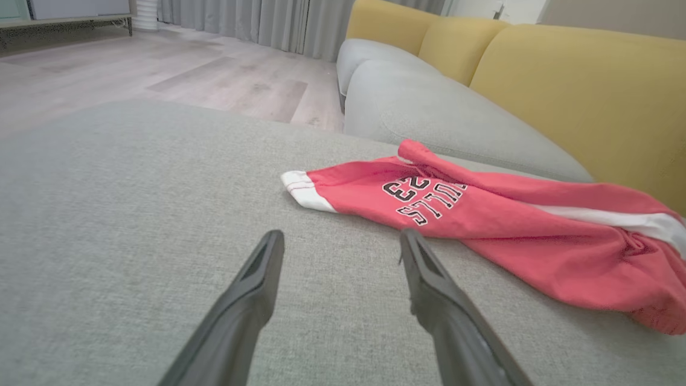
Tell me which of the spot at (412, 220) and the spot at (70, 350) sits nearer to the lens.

The spot at (70, 350), it seems.

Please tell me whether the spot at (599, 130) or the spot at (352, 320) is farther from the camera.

The spot at (599, 130), it's more distant.

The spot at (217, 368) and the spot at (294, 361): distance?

Looks like 93 millimeters.

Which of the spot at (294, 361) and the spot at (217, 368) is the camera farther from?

The spot at (294, 361), by depth.

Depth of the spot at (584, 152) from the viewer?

799 millimeters or so.

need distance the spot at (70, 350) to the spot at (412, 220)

roughly 207 millimeters

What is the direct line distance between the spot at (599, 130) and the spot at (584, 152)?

About 64 millimeters, straight-line.

